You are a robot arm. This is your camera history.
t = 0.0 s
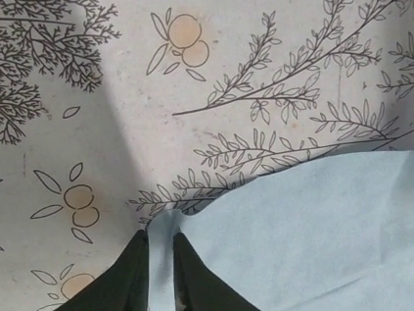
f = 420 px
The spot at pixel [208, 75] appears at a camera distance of 5.3 inches.
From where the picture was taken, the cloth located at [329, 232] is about 7.1 inches away.
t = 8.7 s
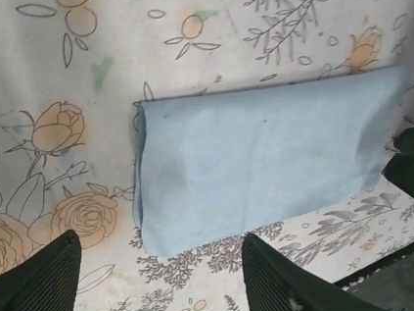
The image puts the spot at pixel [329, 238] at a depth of 9.9 inches.
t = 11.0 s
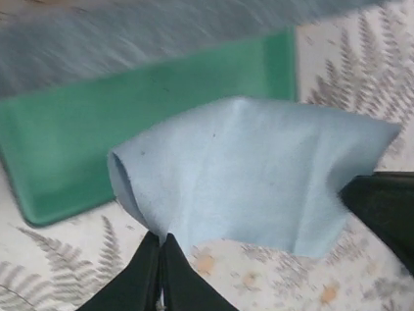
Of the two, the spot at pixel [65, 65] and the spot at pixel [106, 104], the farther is the spot at pixel [106, 104].
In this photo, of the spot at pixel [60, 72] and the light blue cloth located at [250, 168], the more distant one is the light blue cloth located at [250, 168].
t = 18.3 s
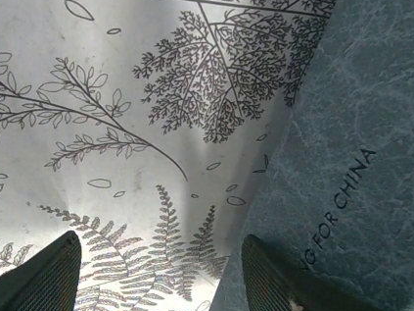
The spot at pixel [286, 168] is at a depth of 5.3 inches.
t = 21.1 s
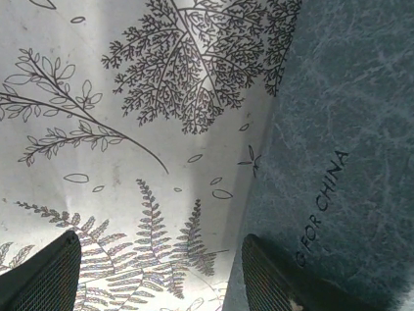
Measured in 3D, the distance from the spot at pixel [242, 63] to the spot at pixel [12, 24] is 2.8 inches.
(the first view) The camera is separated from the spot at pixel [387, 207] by 7.4 inches.
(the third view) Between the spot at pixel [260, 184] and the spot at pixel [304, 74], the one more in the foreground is the spot at pixel [260, 184].
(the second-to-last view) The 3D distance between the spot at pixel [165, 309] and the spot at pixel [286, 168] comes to 4.3 inches.
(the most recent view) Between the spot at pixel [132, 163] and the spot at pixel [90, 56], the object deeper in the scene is the spot at pixel [132, 163].
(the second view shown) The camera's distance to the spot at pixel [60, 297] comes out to 4.4 inches.
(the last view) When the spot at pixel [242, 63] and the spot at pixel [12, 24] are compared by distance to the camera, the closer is the spot at pixel [12, 24].
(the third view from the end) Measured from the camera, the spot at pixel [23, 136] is 7.1 inches away.
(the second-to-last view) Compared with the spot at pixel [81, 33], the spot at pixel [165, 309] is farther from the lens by 3.3 inches.
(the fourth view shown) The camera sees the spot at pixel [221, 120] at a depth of 6.0 inches.
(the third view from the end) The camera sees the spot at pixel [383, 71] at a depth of 12.0 inches.
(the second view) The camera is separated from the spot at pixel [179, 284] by 7.9 inches.
